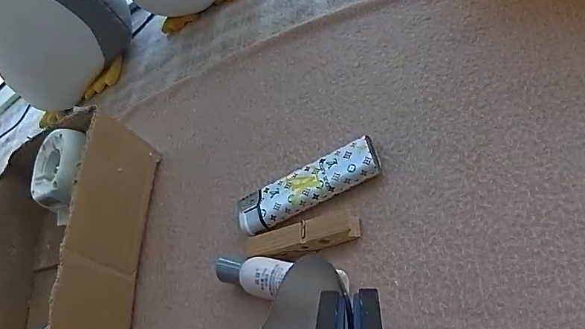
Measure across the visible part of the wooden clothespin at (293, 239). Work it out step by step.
Physical size ≈ 6.1 cm
Endpoints: (245, 253), (361, 221)
Size in pixels = sqrt((361 - 245)^2 + (253 - 221)^2) = 120 px
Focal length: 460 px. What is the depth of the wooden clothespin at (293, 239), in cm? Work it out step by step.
Depth = focal length * physical size / size in pixels = 460 * 6.1 / 120 = 23.4 cm
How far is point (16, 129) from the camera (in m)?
0.52
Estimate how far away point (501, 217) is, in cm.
19.0
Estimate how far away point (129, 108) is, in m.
0.37
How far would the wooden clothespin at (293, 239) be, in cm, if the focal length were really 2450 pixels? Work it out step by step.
Depth = focal length * physical size / size in pixels = 2450 * 6.1 / 120 = 124.5 cm
